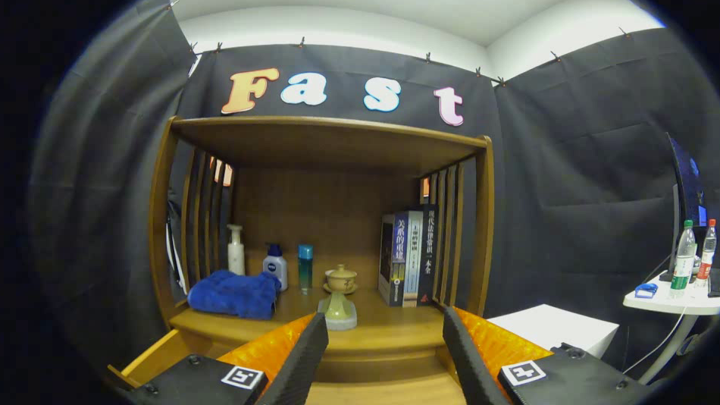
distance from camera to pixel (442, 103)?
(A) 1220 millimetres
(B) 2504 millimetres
A
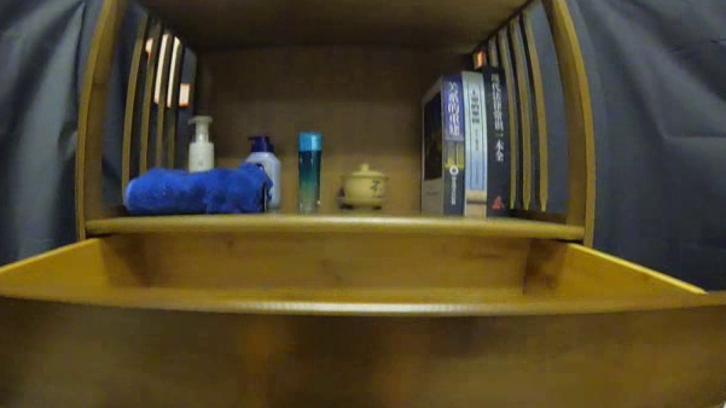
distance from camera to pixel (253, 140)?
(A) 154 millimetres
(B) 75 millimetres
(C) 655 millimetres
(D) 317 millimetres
C
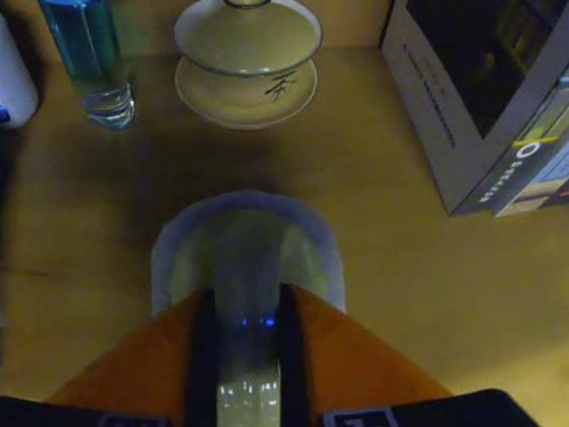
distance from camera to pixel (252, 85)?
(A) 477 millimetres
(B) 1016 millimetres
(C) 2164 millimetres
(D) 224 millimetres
D
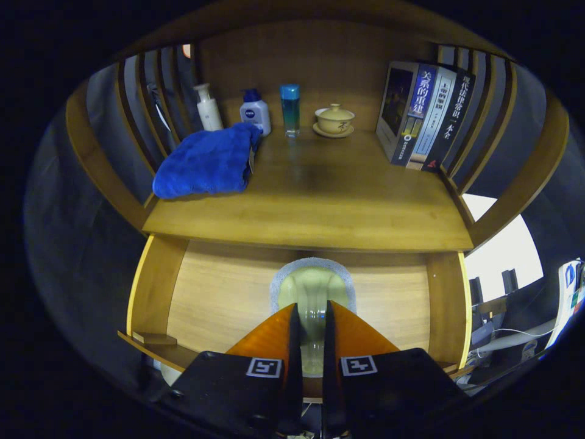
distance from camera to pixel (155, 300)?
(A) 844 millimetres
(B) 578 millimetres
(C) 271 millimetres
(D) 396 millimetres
C
